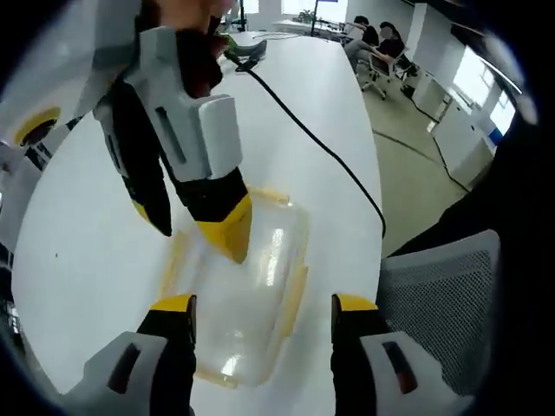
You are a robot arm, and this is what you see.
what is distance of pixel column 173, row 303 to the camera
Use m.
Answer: 0.084 meters
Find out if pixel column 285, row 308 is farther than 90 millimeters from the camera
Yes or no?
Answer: Yes
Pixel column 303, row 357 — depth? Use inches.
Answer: 6.3 inches
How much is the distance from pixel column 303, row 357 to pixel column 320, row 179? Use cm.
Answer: 24.8 centimeters
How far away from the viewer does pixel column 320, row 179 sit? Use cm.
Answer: 27.2 centimeters
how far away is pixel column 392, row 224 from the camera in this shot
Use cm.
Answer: 113.8 centimeters
